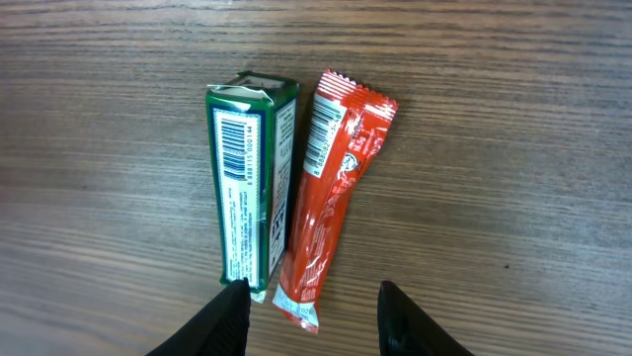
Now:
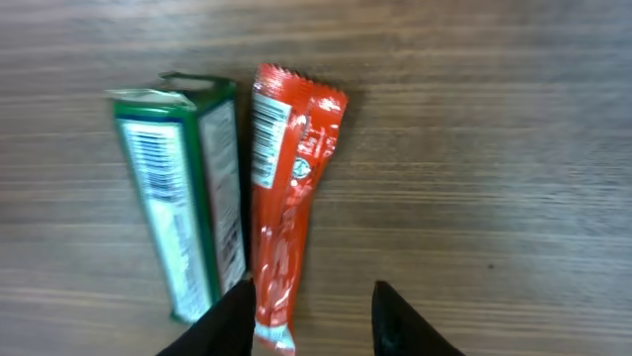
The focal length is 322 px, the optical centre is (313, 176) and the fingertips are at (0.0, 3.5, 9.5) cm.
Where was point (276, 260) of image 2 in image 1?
[313, 242]
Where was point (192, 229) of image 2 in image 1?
[253, 205]
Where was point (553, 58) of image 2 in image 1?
[580, 85]
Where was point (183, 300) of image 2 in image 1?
[234, 266]
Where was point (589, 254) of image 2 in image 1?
[599, 264]
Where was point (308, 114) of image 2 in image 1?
[361, 116]
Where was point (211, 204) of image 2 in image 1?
[273, 185]
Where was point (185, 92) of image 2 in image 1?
[263, 89]
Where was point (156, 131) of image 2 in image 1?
[240, 119]
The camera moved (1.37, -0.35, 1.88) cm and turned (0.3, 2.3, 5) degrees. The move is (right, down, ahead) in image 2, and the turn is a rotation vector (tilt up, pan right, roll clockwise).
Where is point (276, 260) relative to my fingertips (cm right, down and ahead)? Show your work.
Same point in image 1: (313, 242)
Lens distortion: small
Corrected for the turn = (313, 242) rotated by (-0.3, -2.3, -5) degrees = (306, 244)
Parallax in x = 306 - 276 = 30 px
Pixels from centre = 306 - 313 = -7 px
Depth = (focal length × move right - pixels from centre × move ahead) / parallax = (322 × 1.37 - (-7) × 1.88) / 30 = (441.14 - (-13.16)) / 30 = 454.3 / 30 = 15.1 cm
Right of the camera = (x - centre x) × depth / focal length = (276 - 313) × 15.1 / 322 = -1.7 cm
Down from the camera = (y - centre y) × depth / focal length = (260 - 176) × 15.1 / 322 = 3.9 cm
From the fingertips = (right, down, depth) - fingertips = (-1.7, 3.9, 15.1) - (0.0, 3.5, 9.5) = (-1.7, 0.4, 5.6) cm
If I closed now, would that point be between the fingertips? no
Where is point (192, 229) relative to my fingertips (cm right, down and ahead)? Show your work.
Same point in image 1: (253, 205)
Lens distortion: small
Corrected for the turn = (253, 205) rotated by (-0.3, -2.3, -5) degrees = (242, 213)
Parallax in x = 242 - 192 = 50 px
Pixels from centre = 242 - 313 = -71 px
Depth = (focal length × move right - pixels from centre × move ahead) / parallax = (322 × 1.37 - (-71) × 1.88) / 50 = (441.14 - (-133.48)) / 50 = 574.62 / 50 = 11.5 cm
Right of the camera = (x - centre x) × depth / focal length = (192 - 313) × 11.5 / 322 = -4.3 cm
Down from the camera = (y - centre y) × depth / focal length = (229 - 176) × 11.5 / 322 = 1.9 cm
From the fingertips = (right, down, depth) - fingertips = (-4.3, 1.9, 11.5) - (0.0, 3.5, 9.5) = (-4.3, -1.6, 2.0) cm
If I closed now, would that point be between the fingertips? no
